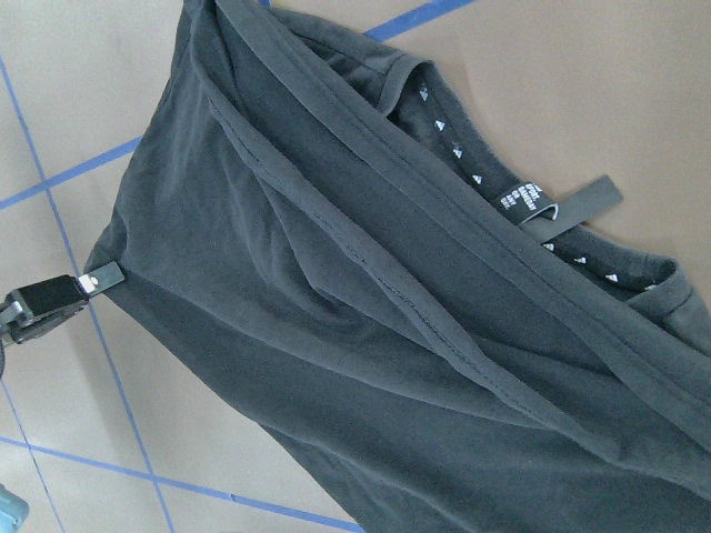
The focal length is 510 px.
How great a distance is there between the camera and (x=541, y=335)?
0.294 meters

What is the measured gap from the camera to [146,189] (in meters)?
0.476

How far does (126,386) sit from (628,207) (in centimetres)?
58.1

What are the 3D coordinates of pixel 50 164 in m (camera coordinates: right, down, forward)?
(-0.343, -0.112, 0.575)

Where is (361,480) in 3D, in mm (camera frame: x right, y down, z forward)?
(4, 172, 409)

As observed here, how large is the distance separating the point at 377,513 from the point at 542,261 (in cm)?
25.6

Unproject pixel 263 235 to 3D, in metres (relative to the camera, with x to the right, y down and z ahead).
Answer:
(-0.072, -0.022, 0.396)

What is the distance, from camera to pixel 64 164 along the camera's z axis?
558mm

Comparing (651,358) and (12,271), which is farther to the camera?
(12,271)

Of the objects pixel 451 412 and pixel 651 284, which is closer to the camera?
pixel 651 284

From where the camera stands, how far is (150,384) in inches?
23.33

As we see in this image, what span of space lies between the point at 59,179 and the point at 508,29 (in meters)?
0.510

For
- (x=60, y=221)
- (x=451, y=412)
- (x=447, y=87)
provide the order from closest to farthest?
1. (x=447, y=87)
2. (x=451, y=412)
3. (x=60, y=221)

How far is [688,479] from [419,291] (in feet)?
0.559

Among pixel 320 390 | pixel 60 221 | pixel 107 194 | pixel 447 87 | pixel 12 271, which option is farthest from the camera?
pixel 12 271

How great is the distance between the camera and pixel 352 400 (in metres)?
0.392

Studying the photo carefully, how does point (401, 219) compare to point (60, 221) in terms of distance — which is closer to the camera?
point (401, 219)

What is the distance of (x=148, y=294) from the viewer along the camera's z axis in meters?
0.501

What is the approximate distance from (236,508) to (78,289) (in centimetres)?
28.9

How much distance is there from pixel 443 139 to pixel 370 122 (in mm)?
46

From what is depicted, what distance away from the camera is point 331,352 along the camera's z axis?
37.4 cm

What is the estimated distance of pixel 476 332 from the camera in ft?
1.028

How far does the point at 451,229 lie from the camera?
303 mm
